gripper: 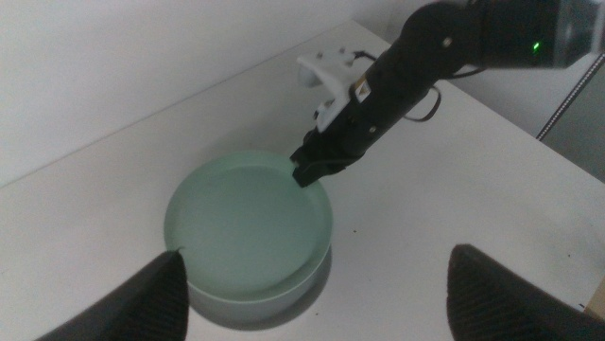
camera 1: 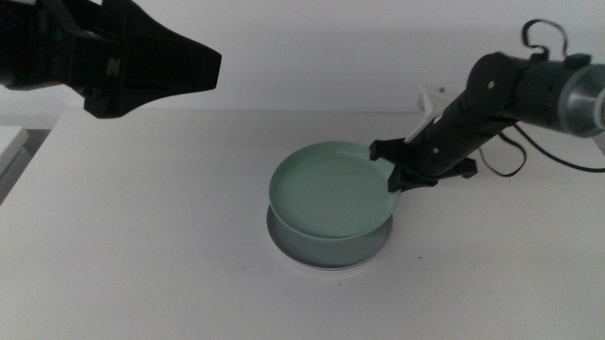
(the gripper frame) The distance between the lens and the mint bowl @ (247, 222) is 497 mm.
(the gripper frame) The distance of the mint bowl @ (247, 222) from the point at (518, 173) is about 429 mm.
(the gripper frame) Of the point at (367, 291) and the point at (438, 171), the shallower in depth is the point at (367, 291).
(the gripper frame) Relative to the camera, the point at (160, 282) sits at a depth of 100 mm.
